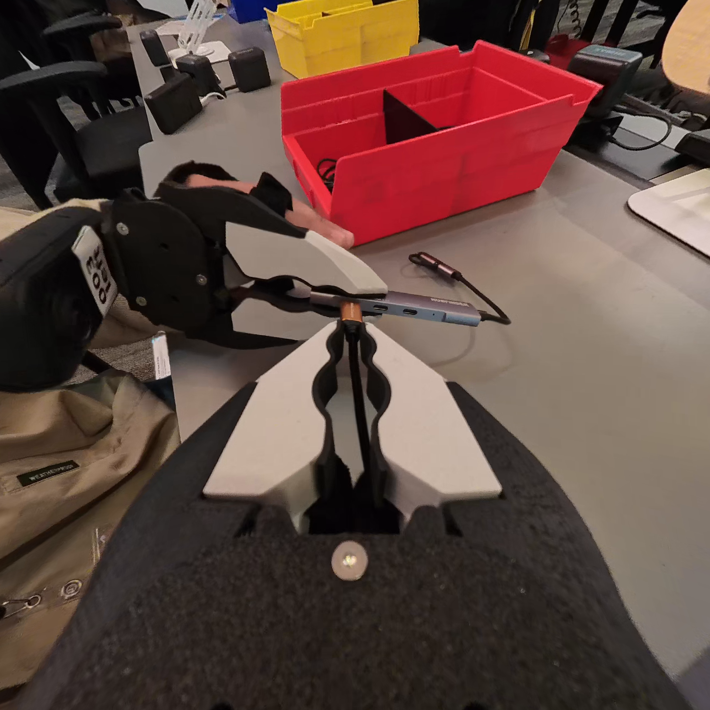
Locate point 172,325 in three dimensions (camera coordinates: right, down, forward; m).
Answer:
(-0.112, -0.018, 0.183)

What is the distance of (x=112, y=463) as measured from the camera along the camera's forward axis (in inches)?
10.04

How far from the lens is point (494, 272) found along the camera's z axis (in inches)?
12.31

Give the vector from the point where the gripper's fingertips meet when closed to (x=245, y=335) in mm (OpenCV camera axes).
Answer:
(-68, 3, 35)

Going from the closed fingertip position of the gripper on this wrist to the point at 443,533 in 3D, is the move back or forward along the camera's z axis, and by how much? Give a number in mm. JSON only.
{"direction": "back", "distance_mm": 95}

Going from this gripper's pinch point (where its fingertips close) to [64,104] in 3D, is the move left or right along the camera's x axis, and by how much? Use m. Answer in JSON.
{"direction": "left", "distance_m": 2.439}

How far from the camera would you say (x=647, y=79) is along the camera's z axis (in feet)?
6.706

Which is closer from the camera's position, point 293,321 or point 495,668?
point 495,668

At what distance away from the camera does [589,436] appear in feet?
0.715

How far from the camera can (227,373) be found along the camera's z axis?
0.878 ft

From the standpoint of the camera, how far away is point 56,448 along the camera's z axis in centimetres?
24.3

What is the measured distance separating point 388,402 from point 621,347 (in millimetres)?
276

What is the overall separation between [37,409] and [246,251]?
248 millimetres

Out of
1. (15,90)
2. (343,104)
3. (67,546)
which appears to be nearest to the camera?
(67,546)

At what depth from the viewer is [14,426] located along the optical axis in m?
0.232

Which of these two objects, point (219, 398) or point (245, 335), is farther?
point (219, 398)

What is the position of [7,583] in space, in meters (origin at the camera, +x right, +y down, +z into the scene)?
(-0.225, 0.148, 0.193)

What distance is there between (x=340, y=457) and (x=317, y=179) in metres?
0.300

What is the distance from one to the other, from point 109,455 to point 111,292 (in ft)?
0.601

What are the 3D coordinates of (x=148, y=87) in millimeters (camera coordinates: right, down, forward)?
(-530, -688, 765)

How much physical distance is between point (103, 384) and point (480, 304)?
40.4 cm

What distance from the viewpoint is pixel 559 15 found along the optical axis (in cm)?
239.1

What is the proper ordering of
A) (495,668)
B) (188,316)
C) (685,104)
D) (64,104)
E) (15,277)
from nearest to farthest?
1. (495,668)
2. (15,277)
3. (188,316)
4. (685,104)
5. (64,104)

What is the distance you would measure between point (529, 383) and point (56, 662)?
0.900 feet

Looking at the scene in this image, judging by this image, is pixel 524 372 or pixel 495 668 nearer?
pixel 495 668

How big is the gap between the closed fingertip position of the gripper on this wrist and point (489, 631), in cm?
12.4

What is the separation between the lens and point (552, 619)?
4.3cm
